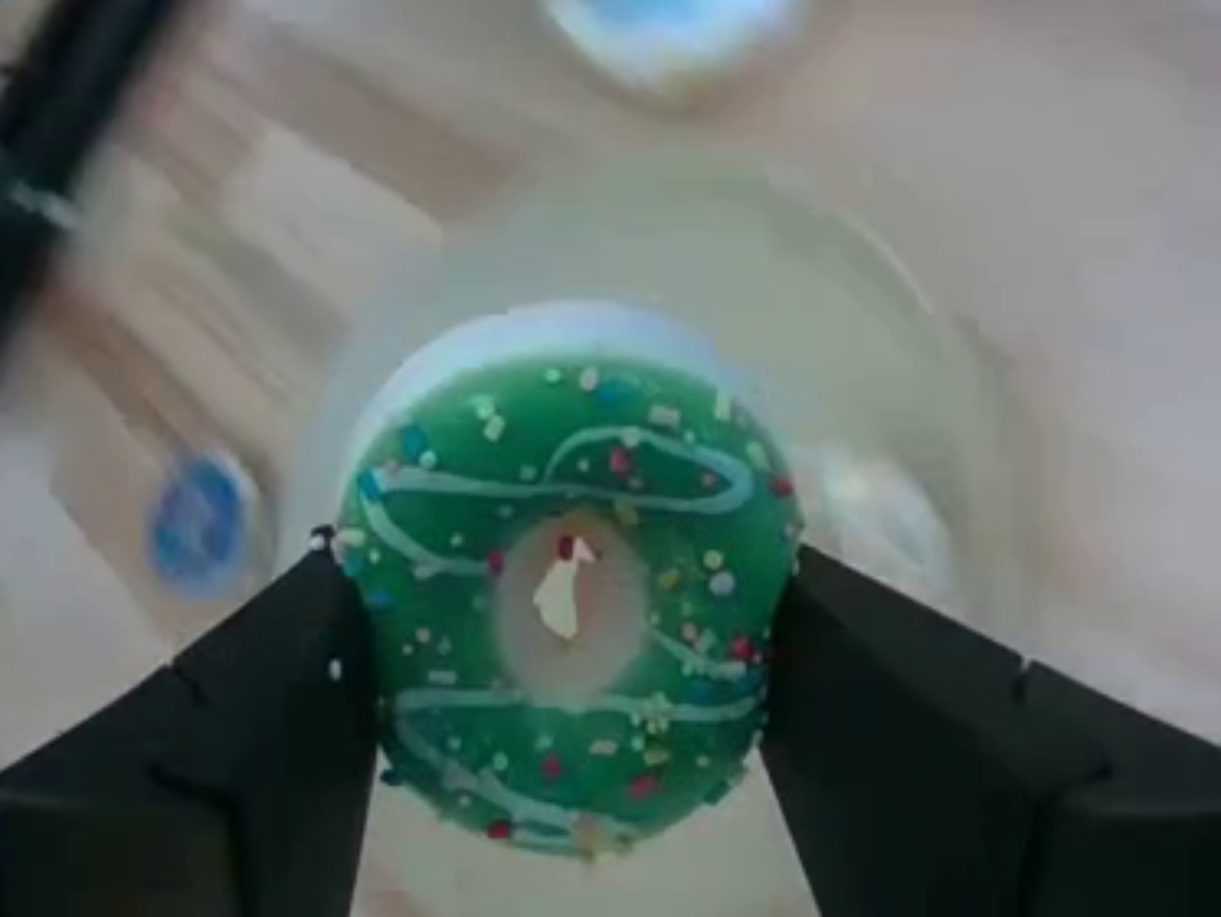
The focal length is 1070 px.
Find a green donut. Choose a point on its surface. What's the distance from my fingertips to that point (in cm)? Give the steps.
Where the fingertips would meet: at (558, 572), depth ≈ 10.9 cm
Green donut: at (567, 745), depth ≈ 9.5 cm
Forward = object depth - fingertip depth = 9.5 - 10.9 = -1.4 cm
Right of the fingertips ≈ -0.1 cm
Down from the fingertips ≈ 1.3 cm
Distance = √(forward² + right² + down²) = √((-1.4)² + (-0.1)² + 1.3²) = 1.9 cm
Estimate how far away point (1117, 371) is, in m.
0.23
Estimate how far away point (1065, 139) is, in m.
0.25
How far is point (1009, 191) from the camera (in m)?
0.25
